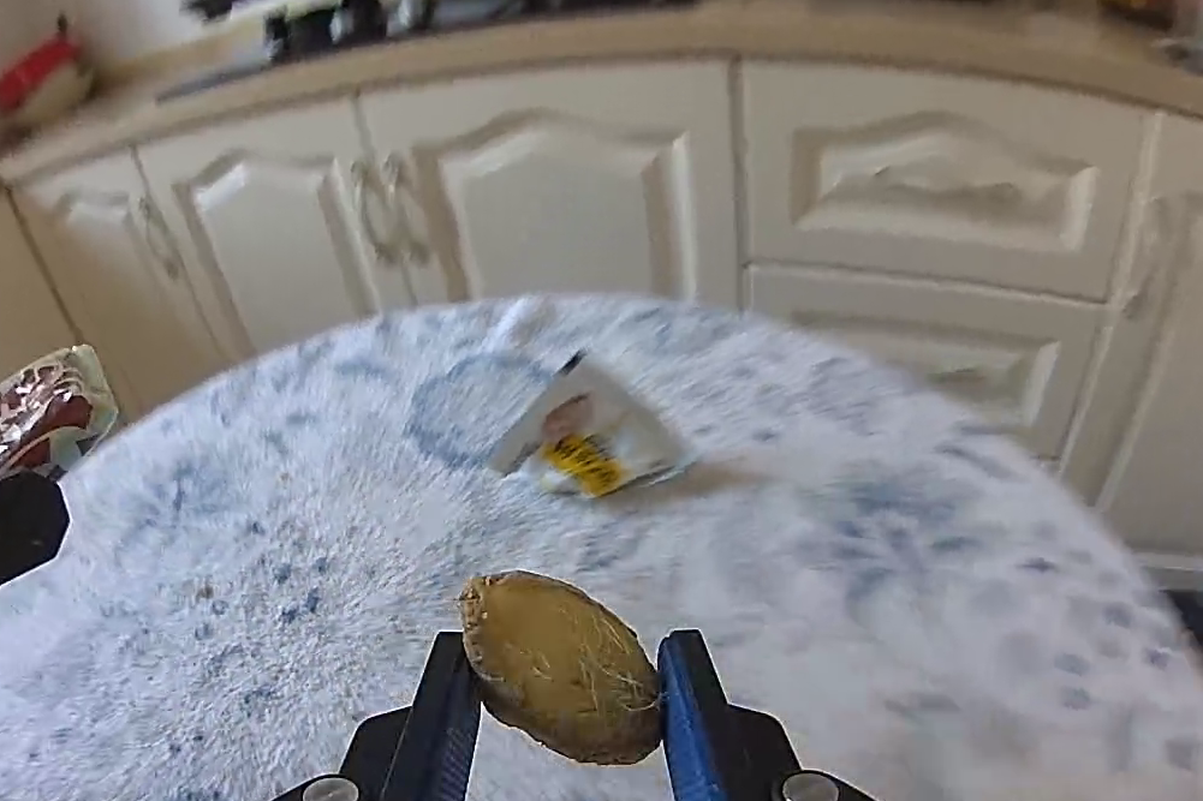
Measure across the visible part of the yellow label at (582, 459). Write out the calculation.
Actual span ≈ 2.8 cm
Endpoints: (559, 440), (616, 488)
Apparent span = √((616 − 559)² + (488 − 440)²) = 75 px
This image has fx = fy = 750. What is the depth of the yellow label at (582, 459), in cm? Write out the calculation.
Depth = focal length × actual span ÷ apparent span = 750 × 2.8 ÷ 75 = 28.0 cm
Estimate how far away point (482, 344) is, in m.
0.36
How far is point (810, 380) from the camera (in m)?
0.30
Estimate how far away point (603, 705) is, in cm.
10.9
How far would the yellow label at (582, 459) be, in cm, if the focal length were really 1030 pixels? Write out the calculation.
Depth = focal length × actual span ÷ apparent span = 1030 × 2.8 ÷ 75 = 38.5 cm
